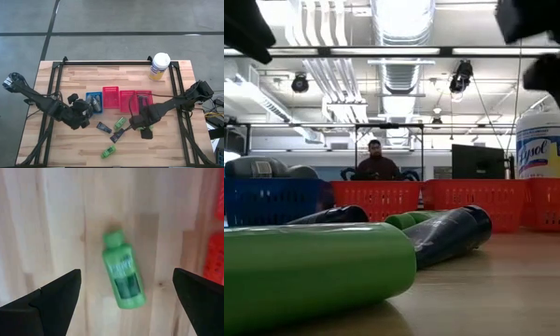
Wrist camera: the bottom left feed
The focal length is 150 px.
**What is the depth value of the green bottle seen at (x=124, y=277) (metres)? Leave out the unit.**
0.175

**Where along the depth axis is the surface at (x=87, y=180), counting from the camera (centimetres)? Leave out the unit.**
17.0

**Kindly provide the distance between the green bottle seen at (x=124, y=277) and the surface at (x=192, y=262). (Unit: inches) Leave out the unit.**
3.7

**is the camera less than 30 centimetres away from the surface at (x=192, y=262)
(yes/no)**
Yes.

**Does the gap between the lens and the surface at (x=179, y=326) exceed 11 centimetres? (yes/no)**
Yes.

